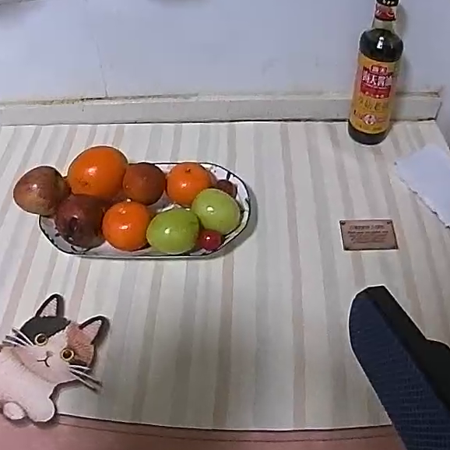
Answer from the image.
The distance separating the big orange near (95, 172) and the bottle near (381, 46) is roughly 412 millimeters.
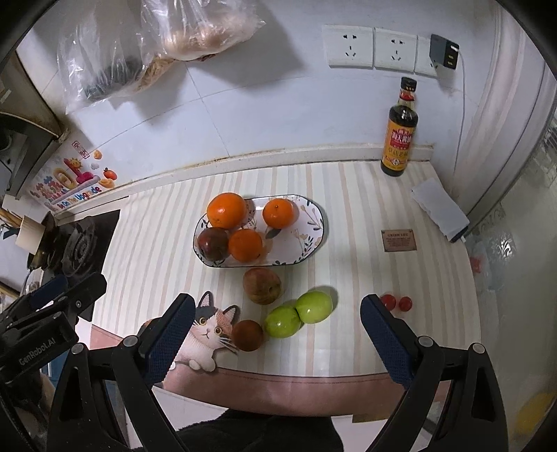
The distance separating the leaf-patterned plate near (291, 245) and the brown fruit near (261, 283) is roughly 110 millimeters.
